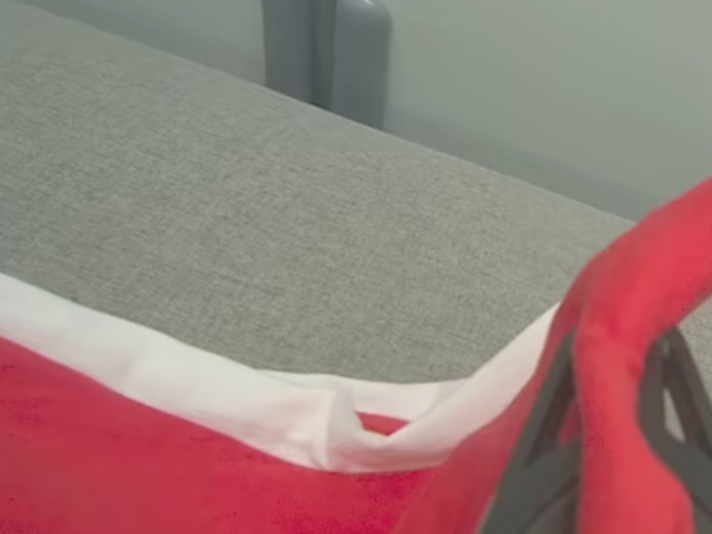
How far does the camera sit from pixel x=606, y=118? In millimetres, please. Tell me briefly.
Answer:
The distance between the lens and pixel x=606, y=118 is 552 millimetres.
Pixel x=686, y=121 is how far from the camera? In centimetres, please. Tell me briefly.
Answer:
Pixel x=686, y=121 appears at a camera distance of 51.6 centimetres.
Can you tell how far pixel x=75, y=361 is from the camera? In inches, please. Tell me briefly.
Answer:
In this image, the depth of pixel x=75, y=361 is roughly 8.9 inches.
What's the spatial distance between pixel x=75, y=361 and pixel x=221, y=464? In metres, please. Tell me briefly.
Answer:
The Euclidean distance from pixel x=75, y=361 to pixel x=221, y=464 measures 0.049 metres.
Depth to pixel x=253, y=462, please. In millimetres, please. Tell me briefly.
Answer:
In camera coordinates, pixel x=253, y=462 has a depth of 206 millimetres.
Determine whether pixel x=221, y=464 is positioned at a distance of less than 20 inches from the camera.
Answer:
Yes
